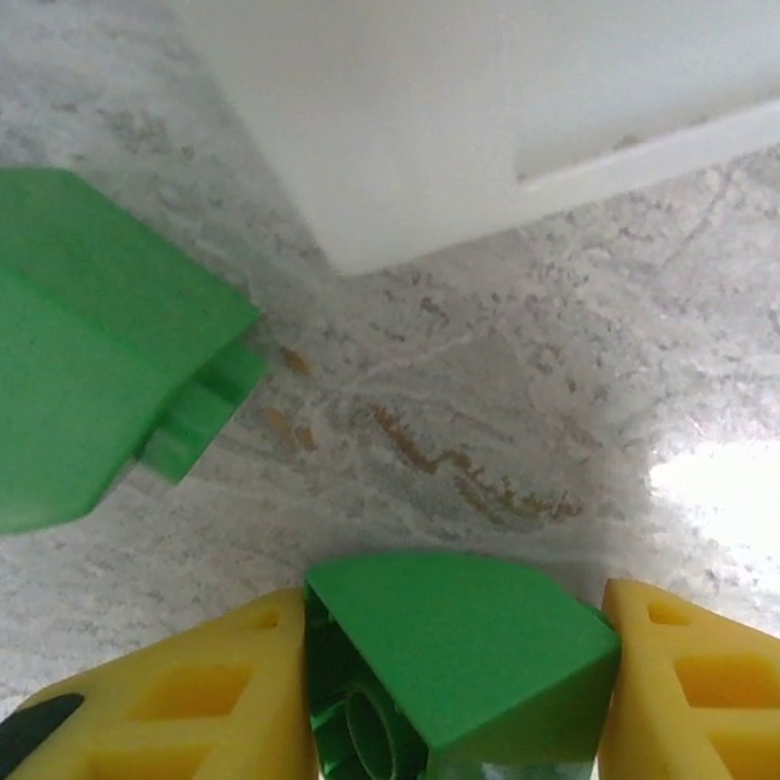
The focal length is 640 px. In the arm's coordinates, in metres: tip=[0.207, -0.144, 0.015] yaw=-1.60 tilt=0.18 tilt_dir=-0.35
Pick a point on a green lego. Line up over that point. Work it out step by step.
Green lego: at (83, 353)
Going straight down, the gripper lands at: (455, 630)
Offset right in the picture ≈ -0.030 m
Offset up in the picture ≈ 0.049 m
Picture right, in the arm's axes = (cos(yaw), sin(yaw)) = (cos(-1.60), sin(-1.60)) = (-0.029, -1.000)
Picture up, in the arm's axes = (-sin(yaw), cos(yaw)) = (1.000, -0.029)
Move = offset right × picture right + offset up × picture up = -0.030 × (-0.029, -1.000) + 0.049 × (1.000, -0.029) = (0.050, 0.029) m
Target = tip + move = (0.207, -0.144) + (0.050, 0.029) = (0.257, -0.115) m
Length of the move = √(0.050² + 0.029²) = 0.058 m
Lined up before moving (within 0.02 m)? 0.058 ≥ 0.02, so no
